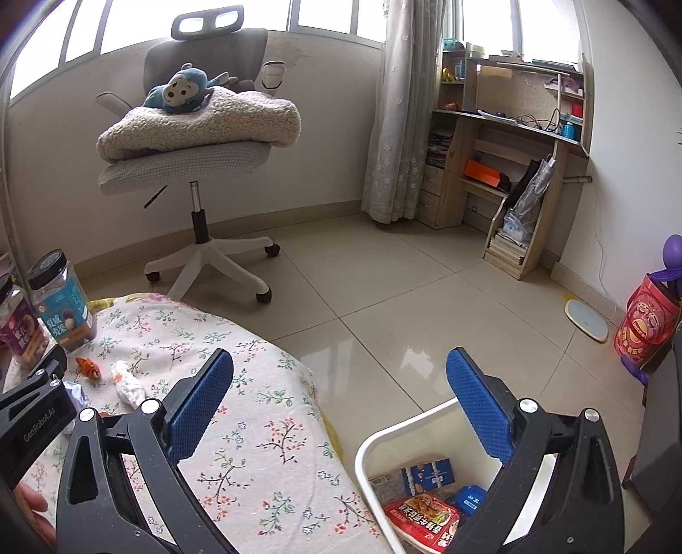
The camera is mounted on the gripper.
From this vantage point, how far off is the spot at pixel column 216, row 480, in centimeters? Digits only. 18.7
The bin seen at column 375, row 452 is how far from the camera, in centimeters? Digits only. 25.4
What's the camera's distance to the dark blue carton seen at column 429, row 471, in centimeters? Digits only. 32.6
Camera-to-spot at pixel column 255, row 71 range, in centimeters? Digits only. 70.6
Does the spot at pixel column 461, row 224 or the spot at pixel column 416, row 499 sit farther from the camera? spot at pixel column 461, row 224
